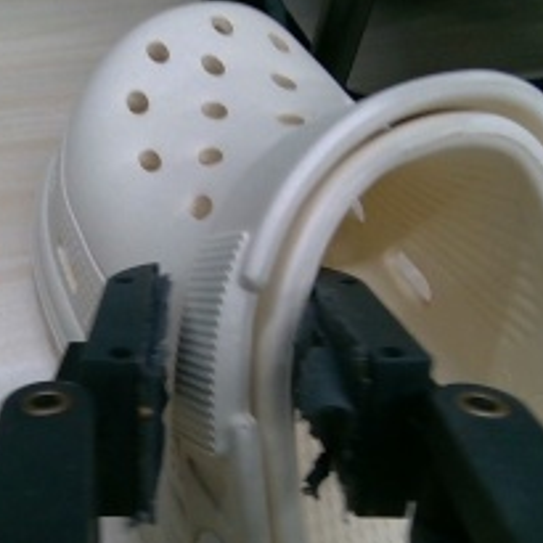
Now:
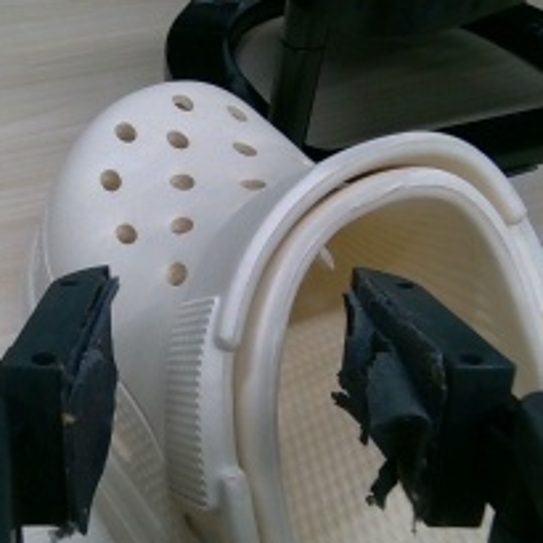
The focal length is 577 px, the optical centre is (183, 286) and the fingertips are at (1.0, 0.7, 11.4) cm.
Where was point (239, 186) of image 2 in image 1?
[276, 120]
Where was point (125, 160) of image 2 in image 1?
[155, 82]
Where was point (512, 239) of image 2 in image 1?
out of view
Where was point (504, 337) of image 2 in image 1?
out of view
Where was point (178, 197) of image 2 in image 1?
[209, 126]
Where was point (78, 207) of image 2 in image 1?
[100, 129]
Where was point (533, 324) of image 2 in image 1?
out of view
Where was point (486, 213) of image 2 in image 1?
out of view
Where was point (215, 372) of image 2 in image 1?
[237, 313]
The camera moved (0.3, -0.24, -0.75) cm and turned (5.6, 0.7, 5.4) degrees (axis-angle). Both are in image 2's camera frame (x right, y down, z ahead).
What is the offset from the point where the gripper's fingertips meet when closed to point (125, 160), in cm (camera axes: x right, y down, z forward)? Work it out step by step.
In image 1: (155, 82)
Lens distortion: small
Corrected for the turn = (155, 82) rotated by (-5.6, -0.7, -5.4) degrees = (133, 147)
Disparity in y = 147 - 160 = -13 px
Pixels from centre = 147 - 286 = -139 px
Depth = (focal length * move down - pixels from centre * move ahead) / disparity = (577 * (-0.24) - (-139) * (-0.75)) / (-13) = (-138.48 - 104.25) / (-13) = -242.73 / (-13) = 18.7 cm
Right of the camera = (x - centre x) * depth / focal length = (125 - 183) * 18.7 / 577 = -1.9 cm
Down from the camera = (y - centre y) * depth / focal length = (160 - 286) * 18.7 / 577 = -4.1 cm
Offset = (right, down, depth) - fingertips = (-1.9, -4.1, 18.7) - (1.0, 0.7, 11.4) = (-2.9, -4.8, 7.3) cm
Between the fingers? no
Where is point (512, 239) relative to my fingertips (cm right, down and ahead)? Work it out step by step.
In image 1: out of view, so can't triangulate
Depth: about 13.6 cm
Right of the camera = (x - centre x) * depth / focal length = (512 - 183) * 13.6 / 577 = 7.8 cm
Down from the camera = (y - centre y) * depth / focal length = (239 - 286) * 13.6 / 577 = -1.1 cm
Offset = (right, down, depth) - fingertips = (7.8, -1.1, 13.6) - (1.0, 0.7, 11.4) = (6.8, -1.8, 2.2) cm
Between the fingers? no
